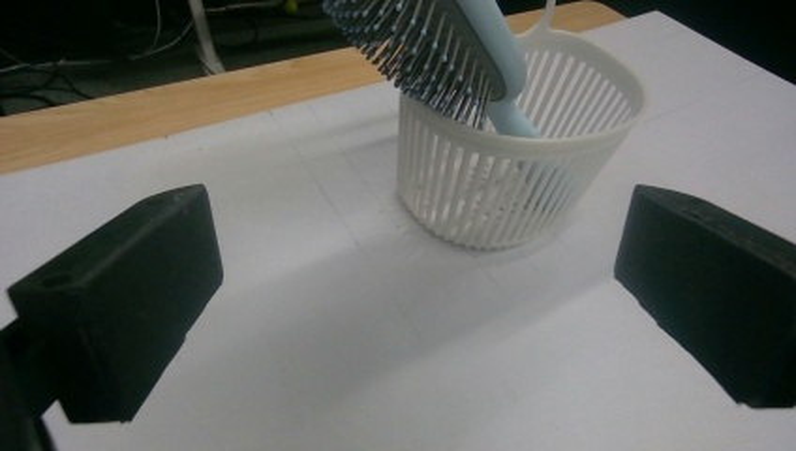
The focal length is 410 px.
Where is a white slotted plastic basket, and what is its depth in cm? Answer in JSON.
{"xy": [492, 186], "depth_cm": 21.0}
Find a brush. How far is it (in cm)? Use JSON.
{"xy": [438, 44], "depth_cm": 15.6}
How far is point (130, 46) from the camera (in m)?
1.49
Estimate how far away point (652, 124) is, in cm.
37.3
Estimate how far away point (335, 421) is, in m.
0.19
